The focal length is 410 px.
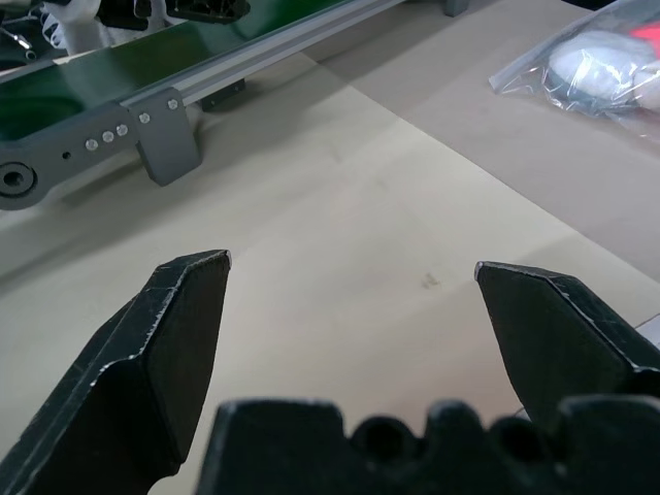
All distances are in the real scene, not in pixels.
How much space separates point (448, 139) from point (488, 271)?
0.887ft

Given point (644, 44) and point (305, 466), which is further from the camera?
point (644, 44)

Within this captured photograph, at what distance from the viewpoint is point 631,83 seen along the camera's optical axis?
0.340 meters

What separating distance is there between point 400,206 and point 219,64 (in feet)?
0.538

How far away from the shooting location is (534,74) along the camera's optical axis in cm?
38.8

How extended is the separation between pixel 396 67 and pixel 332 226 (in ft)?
0.786

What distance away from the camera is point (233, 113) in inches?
14.76

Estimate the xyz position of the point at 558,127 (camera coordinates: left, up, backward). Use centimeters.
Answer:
(-20.2, 10.1, -35.1)

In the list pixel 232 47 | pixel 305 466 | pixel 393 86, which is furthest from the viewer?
pixel 393 86

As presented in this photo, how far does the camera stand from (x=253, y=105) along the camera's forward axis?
38.4cm

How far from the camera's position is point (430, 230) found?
0.272 metres

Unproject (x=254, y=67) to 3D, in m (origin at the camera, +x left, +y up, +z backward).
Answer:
(0.055, 0.135, -0.311)

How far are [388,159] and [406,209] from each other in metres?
0.061

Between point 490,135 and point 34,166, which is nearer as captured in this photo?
point 34,166

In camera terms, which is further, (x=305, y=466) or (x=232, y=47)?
(x=232, y=47)

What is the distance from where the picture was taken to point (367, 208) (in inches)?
11.42

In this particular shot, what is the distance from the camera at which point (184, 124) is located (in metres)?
0.281

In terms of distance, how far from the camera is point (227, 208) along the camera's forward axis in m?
0.300

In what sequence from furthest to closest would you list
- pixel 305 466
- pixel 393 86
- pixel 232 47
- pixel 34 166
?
pixel 393 86 > pixel 232 47 > pixel 34 166 > pixel 305 466

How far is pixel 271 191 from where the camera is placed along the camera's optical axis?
31.0 centimetres

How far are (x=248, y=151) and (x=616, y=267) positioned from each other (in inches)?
10.87

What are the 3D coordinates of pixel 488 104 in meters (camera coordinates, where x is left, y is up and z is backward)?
(-0.152, 0.130, -0.379)

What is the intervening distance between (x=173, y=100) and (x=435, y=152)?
0.201 metres
